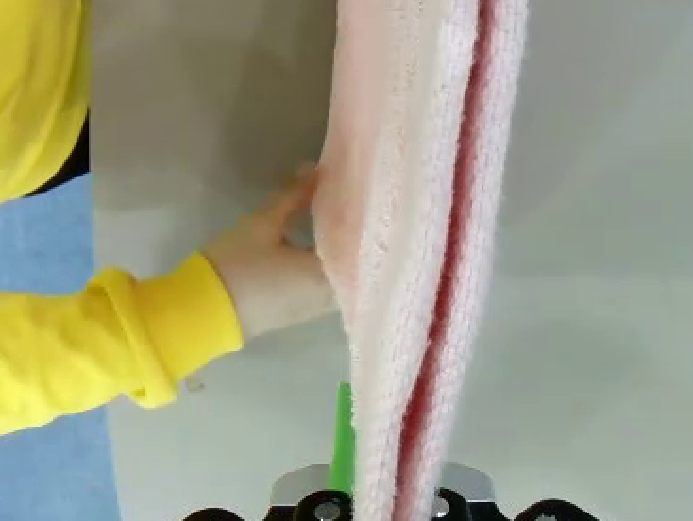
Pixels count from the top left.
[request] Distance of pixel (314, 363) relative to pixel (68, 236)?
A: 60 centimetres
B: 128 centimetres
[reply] B
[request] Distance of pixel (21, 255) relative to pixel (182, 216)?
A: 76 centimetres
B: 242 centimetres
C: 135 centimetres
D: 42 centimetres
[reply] C
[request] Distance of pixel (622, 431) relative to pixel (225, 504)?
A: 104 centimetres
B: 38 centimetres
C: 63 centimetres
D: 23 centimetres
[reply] B
